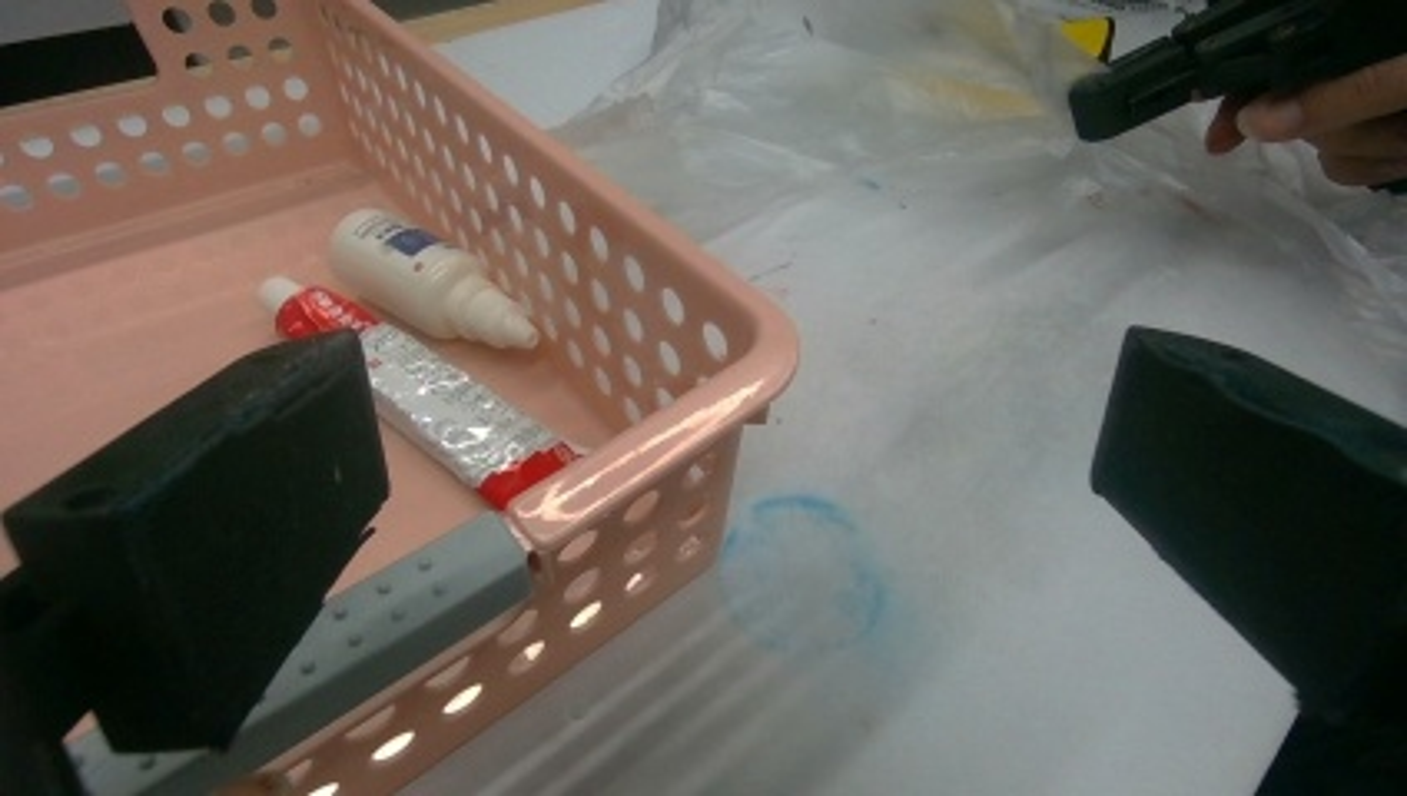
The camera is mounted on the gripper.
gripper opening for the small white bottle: 0.027 metres
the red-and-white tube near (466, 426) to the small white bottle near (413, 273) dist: 0.059 metres
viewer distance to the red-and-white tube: 0.211 metres
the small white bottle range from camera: 0.233 metres
